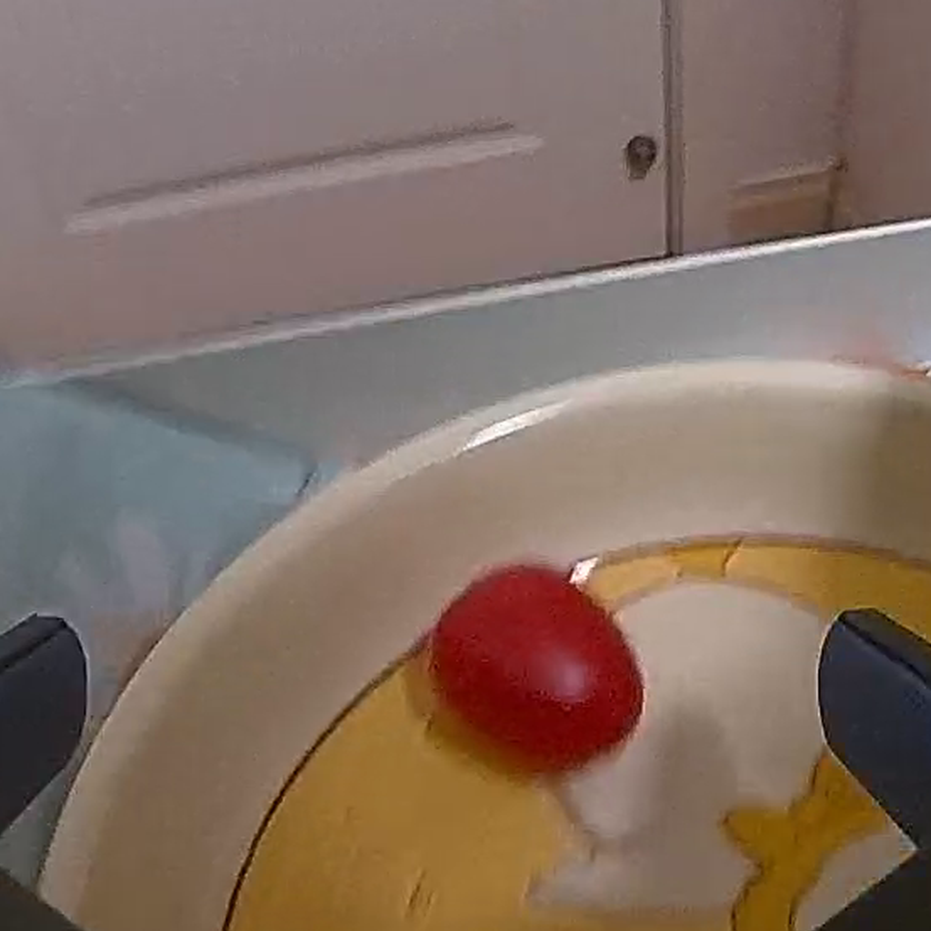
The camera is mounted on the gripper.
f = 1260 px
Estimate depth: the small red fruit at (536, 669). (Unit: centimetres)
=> 18.7 cm
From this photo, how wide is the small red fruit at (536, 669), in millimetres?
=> 30 mm
